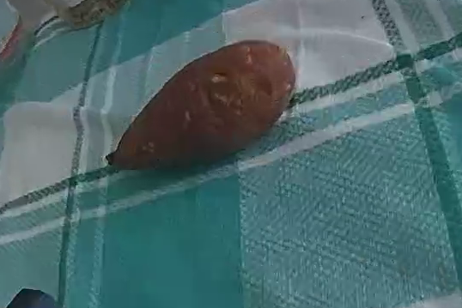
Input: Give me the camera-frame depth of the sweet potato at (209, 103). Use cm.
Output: 19.5 cm.
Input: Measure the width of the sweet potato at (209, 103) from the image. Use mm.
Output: 39 mm.
